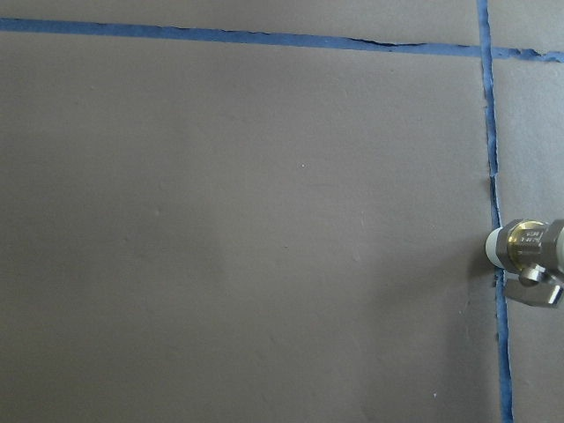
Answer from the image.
is the surface at (532, 121) more distant from the lens than the surface at (172, 382)
Yes.
Is the surface at (106, 181) more distant from the camera than 100 millimeters?
Yes.
distance from camera to the surface at (108, 166)?
292 millimeters.
Determine the distance from the surface at (174, 211) to the surface at (108, 166).
56 millimeters.
Camera distance of the surface at (478, 273)?
318 millimeters.
Depth to the surface at (351, 329), please.
301 millimeters.
How far apart, point to point, are the surface at (351, 329) and the surface at (478, 273)?
110 millimeters.
